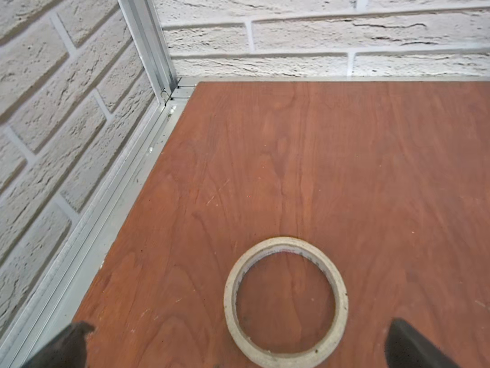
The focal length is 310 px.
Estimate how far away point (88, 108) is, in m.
0.355
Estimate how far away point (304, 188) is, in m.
0.310
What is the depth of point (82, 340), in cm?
9.2
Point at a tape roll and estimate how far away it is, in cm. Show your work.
Pixel: (285, 363)
Edge pixels: (241, 350), (331, 260)
Size in the image = √((331 - 241)² + (350 - 260)²) = 127 px
Real size ≈ 9.3 cm
Distance from the camera = focal length × real size / size in the image = 310 × 9.3 / 127 = 22.7 cm
